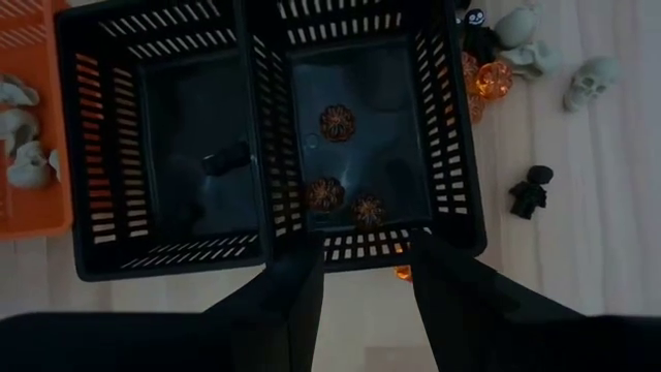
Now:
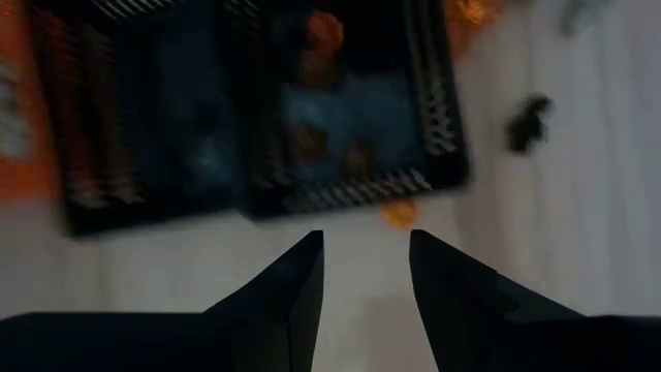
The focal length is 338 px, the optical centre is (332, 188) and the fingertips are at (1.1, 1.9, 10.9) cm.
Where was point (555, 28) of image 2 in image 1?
[556, 105]
